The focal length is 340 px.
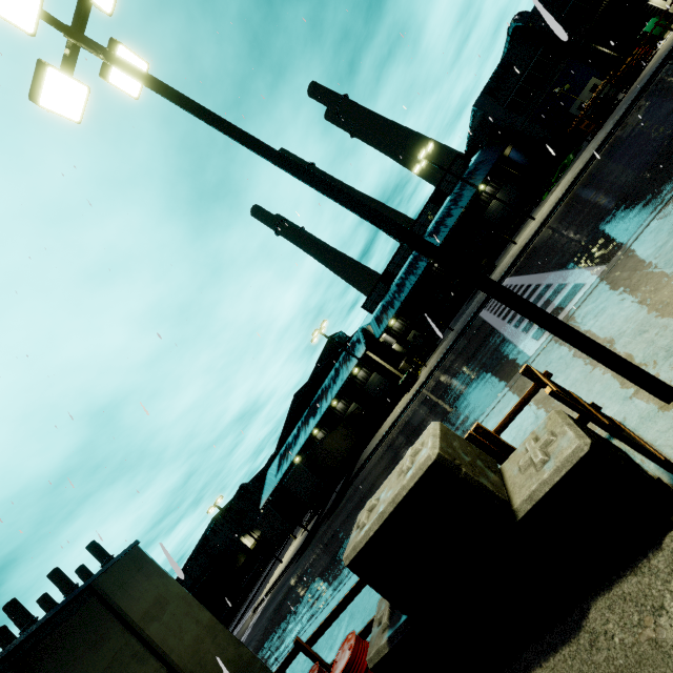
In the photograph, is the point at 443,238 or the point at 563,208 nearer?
the point at 563,208

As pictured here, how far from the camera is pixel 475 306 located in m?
24.3

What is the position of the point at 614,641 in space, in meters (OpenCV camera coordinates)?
(2.37, 2.60, 2.86)

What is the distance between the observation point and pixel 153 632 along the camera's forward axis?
19.5 feet

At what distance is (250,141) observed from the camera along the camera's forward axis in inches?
185

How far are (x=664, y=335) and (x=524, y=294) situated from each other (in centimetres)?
1068

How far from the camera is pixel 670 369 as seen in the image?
3.99 metres

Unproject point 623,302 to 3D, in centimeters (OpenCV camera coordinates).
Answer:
(507, -60, 595)

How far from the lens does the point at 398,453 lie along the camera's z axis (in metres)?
17.5

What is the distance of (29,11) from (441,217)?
39.9 m

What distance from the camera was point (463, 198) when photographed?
119 ft

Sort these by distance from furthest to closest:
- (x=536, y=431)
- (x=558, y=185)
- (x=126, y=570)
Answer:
(x=558, y=185), (x=126, y=570), (x=536, y=431)

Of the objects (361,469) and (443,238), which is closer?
(361,469)

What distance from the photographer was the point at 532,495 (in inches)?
134

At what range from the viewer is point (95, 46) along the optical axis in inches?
206

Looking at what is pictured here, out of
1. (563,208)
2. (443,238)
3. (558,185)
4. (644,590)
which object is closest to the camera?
(644,590)

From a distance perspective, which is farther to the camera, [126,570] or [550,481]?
[126,570]

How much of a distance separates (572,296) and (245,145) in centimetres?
902

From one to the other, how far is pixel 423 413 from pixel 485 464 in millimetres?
14674

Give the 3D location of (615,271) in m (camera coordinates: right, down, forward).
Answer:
(5.80, -1.34, 6.99)

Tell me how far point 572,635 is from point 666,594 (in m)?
0.99

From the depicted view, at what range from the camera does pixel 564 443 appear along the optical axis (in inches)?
135

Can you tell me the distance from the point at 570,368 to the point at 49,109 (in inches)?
396
